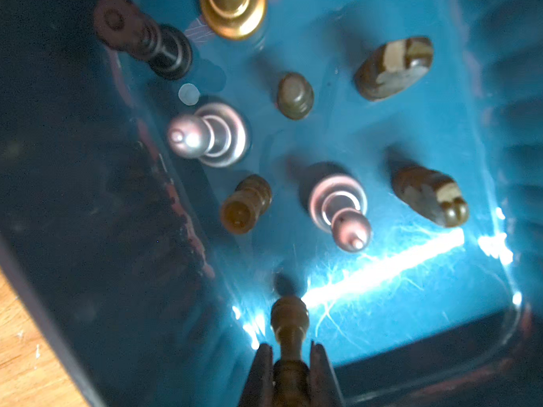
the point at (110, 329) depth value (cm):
8
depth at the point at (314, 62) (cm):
11
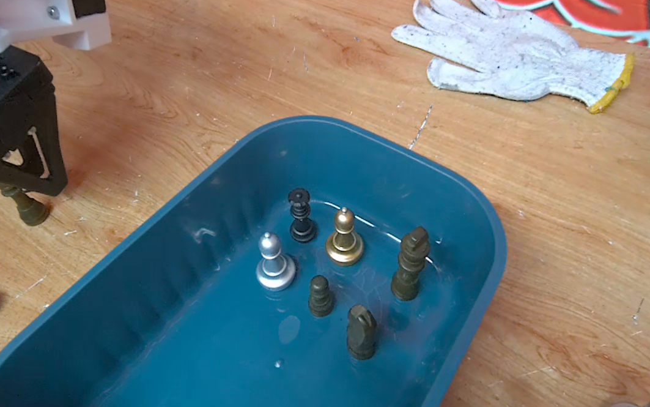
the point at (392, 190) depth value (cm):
27
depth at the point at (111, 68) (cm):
44
